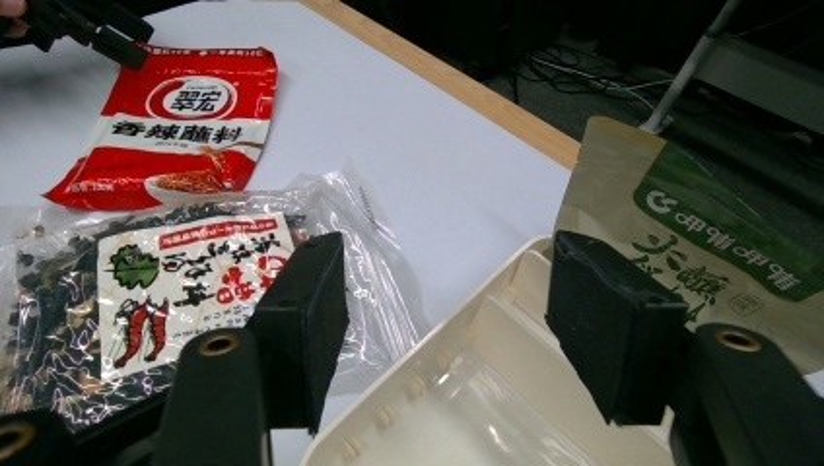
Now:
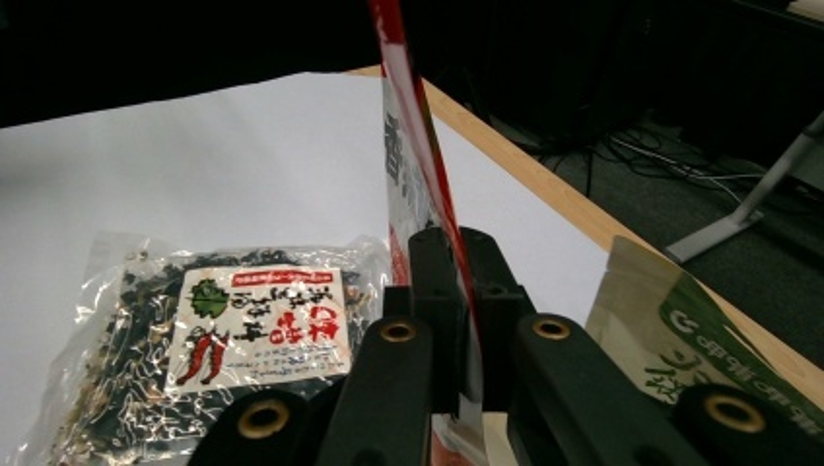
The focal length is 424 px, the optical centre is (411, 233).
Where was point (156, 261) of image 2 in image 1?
[57, 235]
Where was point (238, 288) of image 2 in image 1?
[167, 250]
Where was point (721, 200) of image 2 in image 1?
[637, 110]
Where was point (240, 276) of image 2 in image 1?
[167, 237]
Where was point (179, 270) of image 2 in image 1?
[90, 241]
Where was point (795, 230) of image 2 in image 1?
[700, 129]
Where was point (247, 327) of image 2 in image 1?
[188, 290]
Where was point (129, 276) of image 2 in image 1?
[25, 257]
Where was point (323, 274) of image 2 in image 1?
[265, 221]
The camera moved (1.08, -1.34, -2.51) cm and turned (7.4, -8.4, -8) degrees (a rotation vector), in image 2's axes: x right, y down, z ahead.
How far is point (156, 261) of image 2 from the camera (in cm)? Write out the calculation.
Same point in image 1: (57, 235)
Lens distortion: small
With the camera's turn undone = (57, 235) rotated by (-7.4, 8.4, 8) degrees = (150, 246)
Shift in y = 246 - 261 = -15 px
Pixels from centre = 246 - 233 = 13 px
Depth = (focal length * move down - pixels from centre * move ahead) / shift = (424 * (-1.34) - 13 * (-2.51)) / (-15) = (-568.16 - (-32.63)) / (-15) = -535.53 / (-15) = 35.7 cm
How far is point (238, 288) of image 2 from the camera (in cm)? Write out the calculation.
Same point in image 1: (167, 250)
Lens distortion: small
With the camera's turn undone = (167, 250) rotated by (-7.4, 8.4, 8) degrees = (238, 274)
Shift in y = 274 - 288 = -14 px
Pixels from centre = 274 - 233 = 41 px
Depth = (focal length * move down - pixels from centre * move ahead) / shift = (424 * (-1.34) - 41 * (-2.51)) / (-14) = (-568.16 - (-102.91)) / (-14) = -465.25 / (-14) = 33.2 cm
